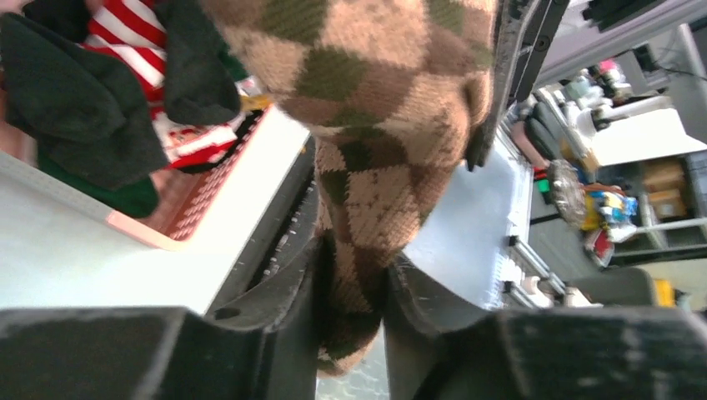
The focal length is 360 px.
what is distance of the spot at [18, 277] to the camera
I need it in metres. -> It's roughly 0.30 m from the lens.
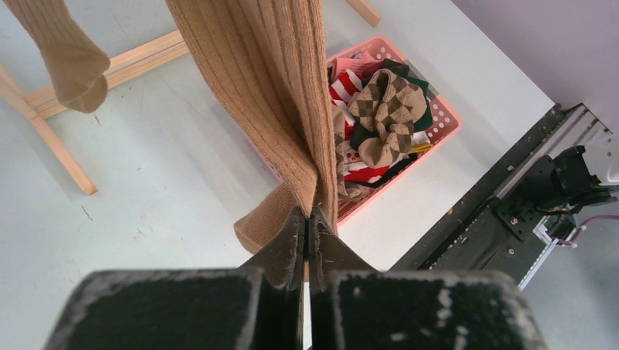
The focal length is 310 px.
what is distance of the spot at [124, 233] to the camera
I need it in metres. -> It's roughly 0.40 m from the lens.
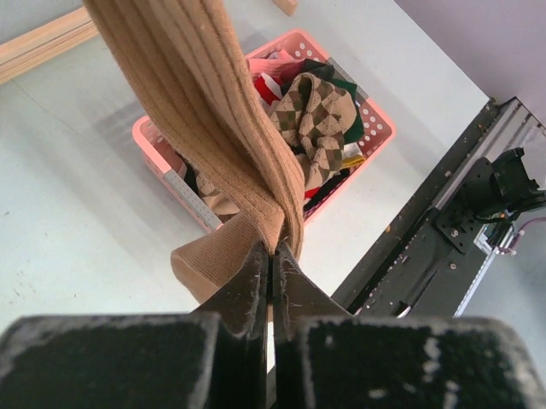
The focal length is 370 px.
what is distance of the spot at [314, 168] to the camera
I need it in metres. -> It's roughly 0.40 m from the lens.
